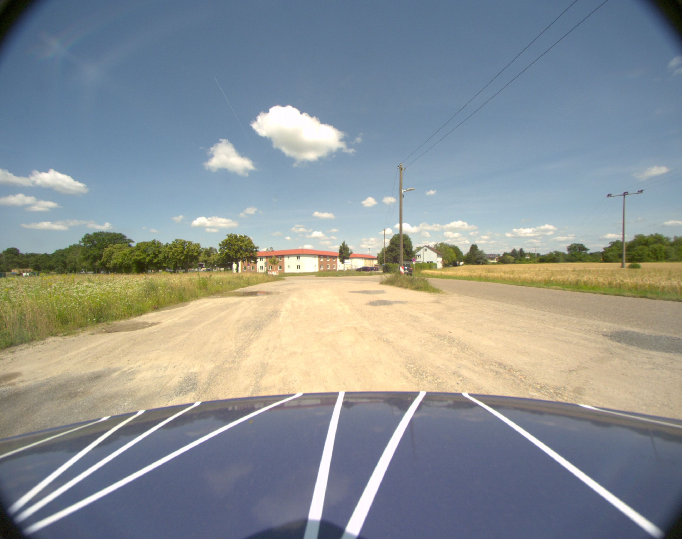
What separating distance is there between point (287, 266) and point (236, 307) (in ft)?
211

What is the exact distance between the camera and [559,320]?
20.8 feet

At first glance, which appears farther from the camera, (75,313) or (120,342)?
(75,313)

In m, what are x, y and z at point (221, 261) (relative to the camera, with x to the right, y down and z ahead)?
(-28.64, -2.39, 56.72)

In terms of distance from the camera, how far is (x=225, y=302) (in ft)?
40.2

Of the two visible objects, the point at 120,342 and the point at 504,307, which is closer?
the point at 120,342

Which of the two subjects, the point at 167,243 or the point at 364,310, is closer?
the point at 364,310

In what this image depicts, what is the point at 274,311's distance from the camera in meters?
9.14

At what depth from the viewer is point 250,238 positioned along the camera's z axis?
182ft

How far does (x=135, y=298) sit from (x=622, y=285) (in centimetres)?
2002

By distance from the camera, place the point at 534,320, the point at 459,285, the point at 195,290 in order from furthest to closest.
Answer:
the point at 459,285 > the point at 195,290 > the point at 534,320

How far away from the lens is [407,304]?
9.63 meters

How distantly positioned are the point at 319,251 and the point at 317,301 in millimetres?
68639

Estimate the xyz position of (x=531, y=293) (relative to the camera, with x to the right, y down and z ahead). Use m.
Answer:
(8.62, 0.96, 10.92)

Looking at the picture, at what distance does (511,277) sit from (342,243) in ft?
105

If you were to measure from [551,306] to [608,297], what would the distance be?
12.6 feet

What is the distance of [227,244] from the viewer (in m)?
54.7

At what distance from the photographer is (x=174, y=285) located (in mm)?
12360

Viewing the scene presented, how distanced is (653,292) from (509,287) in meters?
5.08

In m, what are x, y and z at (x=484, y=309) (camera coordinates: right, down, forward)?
(4.83, 1.26, 8.15)

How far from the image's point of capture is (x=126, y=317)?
26.4 feet

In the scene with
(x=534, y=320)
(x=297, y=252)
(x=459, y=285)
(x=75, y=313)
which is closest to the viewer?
(x=534, y=320)

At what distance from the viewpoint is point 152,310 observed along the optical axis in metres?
9.49
